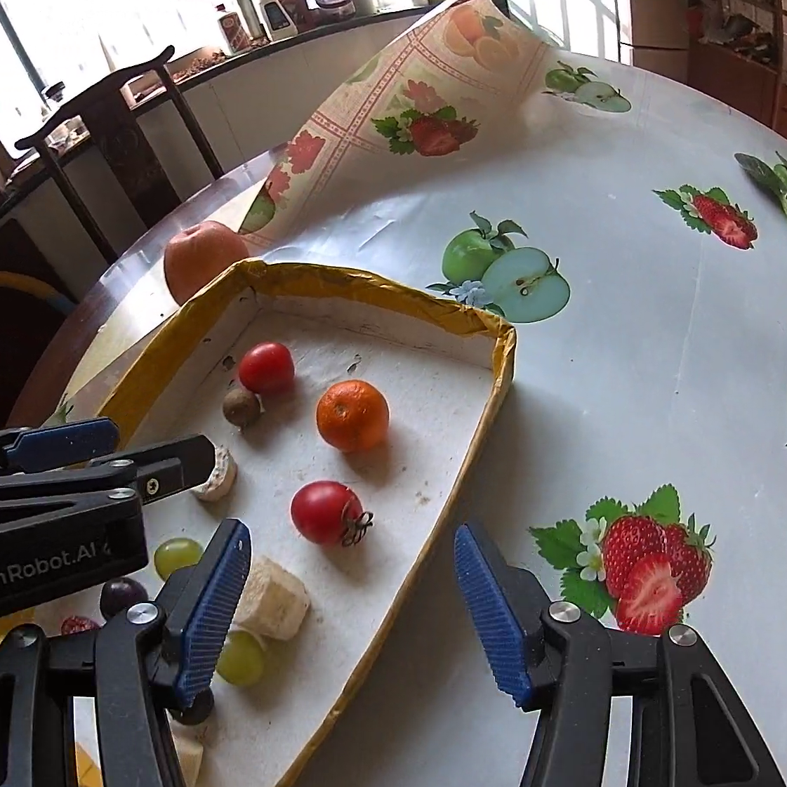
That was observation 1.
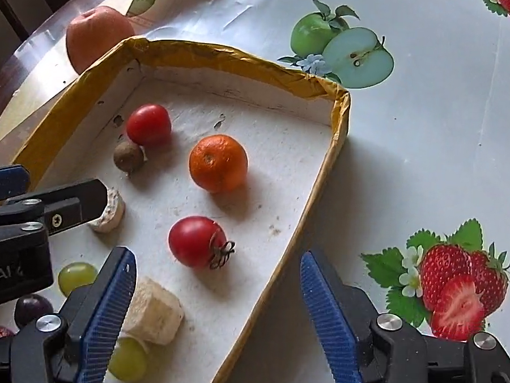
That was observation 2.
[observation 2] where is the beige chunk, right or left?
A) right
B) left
B)
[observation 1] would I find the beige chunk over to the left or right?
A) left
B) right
A)
